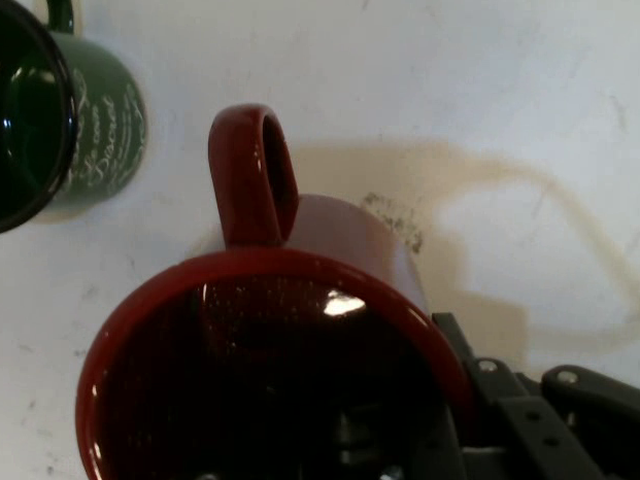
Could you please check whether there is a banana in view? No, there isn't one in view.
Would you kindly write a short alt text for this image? A red mug beside a black gripper, with a green mug nearby on a scuffed white surface.
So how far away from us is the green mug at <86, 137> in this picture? Approximately 24.0 cm
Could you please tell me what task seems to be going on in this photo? A gripper seems to be picking up or placing a mug on a white surface.
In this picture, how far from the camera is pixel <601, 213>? Approximately 27.2 cm
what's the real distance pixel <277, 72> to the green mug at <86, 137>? Approximately 9.3 cm
